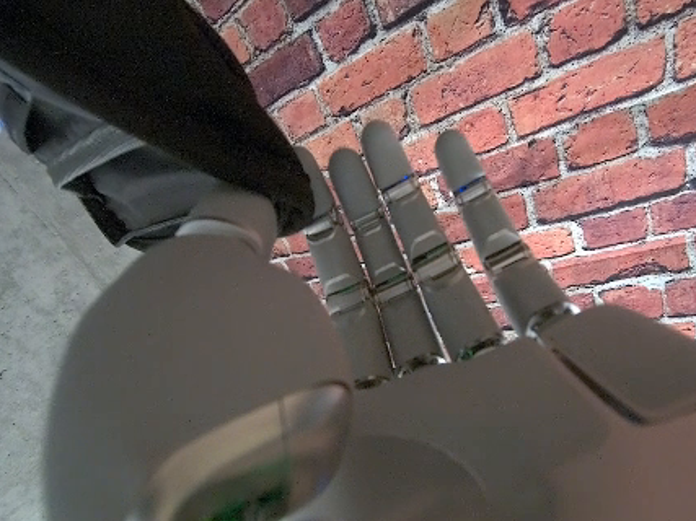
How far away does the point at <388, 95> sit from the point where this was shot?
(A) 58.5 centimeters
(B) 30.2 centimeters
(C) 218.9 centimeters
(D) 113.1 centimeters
(A)
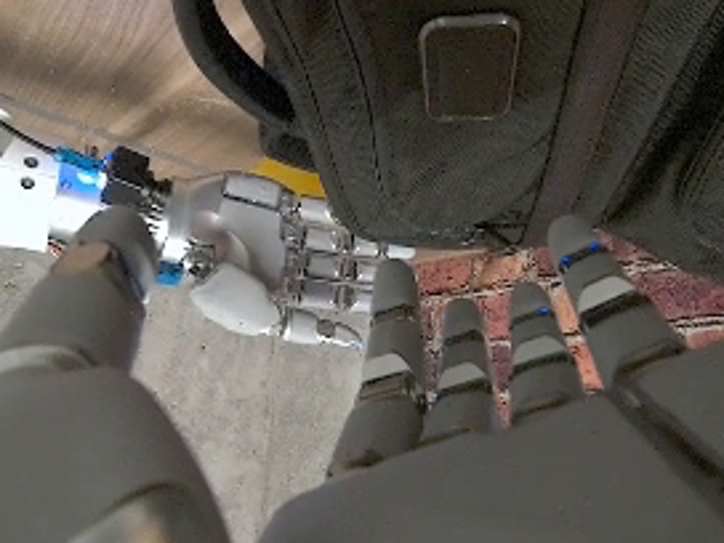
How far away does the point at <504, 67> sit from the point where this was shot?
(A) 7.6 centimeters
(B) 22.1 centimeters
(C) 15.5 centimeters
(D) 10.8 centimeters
(B)
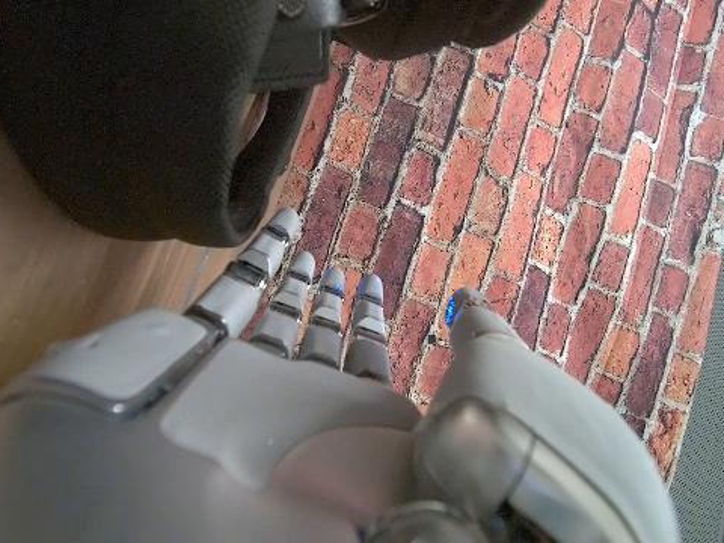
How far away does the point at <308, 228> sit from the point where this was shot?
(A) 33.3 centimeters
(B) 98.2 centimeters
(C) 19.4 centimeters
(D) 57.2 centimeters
(D)
